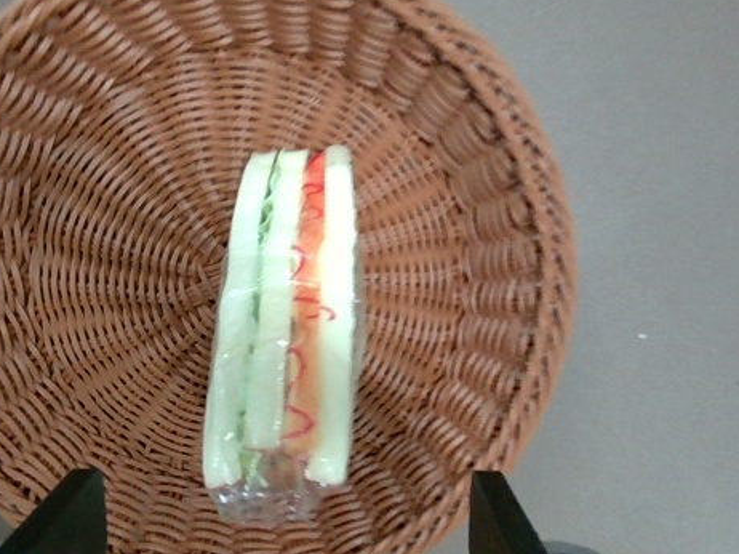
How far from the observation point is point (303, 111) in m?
0.29

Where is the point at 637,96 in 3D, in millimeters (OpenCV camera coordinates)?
(136, -91, 321)

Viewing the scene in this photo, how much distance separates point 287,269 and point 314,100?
10.0cm

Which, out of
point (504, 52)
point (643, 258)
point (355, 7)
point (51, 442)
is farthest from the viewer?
point (643, 258)

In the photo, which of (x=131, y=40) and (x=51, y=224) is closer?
(x=131, y=40)

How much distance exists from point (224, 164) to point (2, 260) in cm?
11.7

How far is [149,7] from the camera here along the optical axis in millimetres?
261

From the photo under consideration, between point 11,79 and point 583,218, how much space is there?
278 millimetres

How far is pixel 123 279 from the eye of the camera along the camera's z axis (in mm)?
300

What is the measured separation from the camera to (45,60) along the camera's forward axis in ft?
0.86

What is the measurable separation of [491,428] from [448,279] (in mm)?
74

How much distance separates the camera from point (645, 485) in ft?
1.15

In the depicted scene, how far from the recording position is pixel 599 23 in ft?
1.03

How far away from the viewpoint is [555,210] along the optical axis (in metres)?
0.27

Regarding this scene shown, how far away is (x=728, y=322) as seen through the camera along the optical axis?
342 millimetres

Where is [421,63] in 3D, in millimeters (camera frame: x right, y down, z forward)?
(22, -93, 272)

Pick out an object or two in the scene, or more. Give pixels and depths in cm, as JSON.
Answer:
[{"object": "basket", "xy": [32, 176], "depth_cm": 29.0}]
